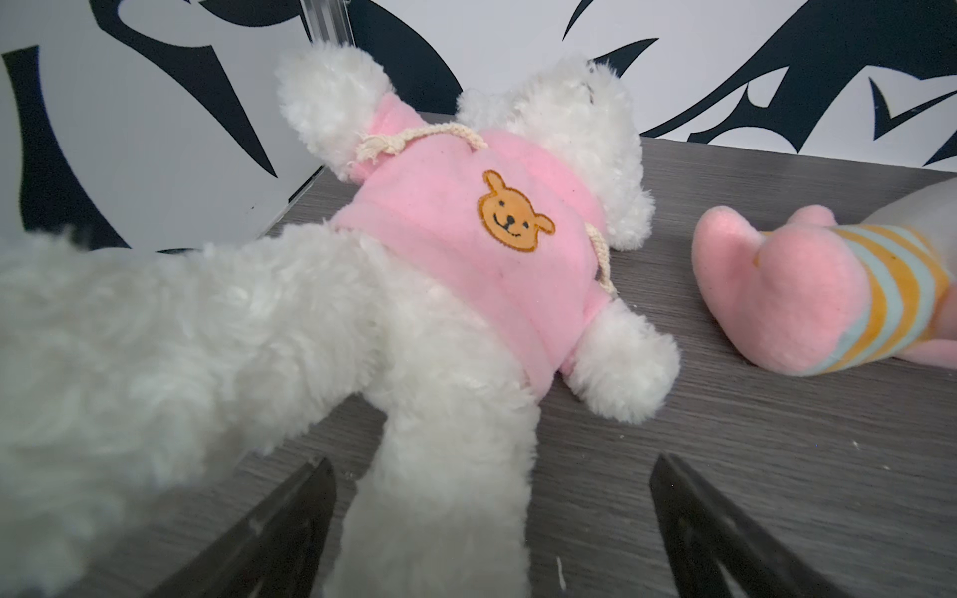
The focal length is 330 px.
- In the gripper frame, how far must I translate up or down so I'm aligned with the white teddy bear located at (430, 304), in cm?
- up by 3.3 centimetres
- Compute the distance along the gripper's forward axis from the finger tips to the white teddy bear located at (430, 304). I need it in cm.
- 3.5 centimetres
- Is the white teddy bear located at (430, 304) sitting left or right of the fingertips?
- left
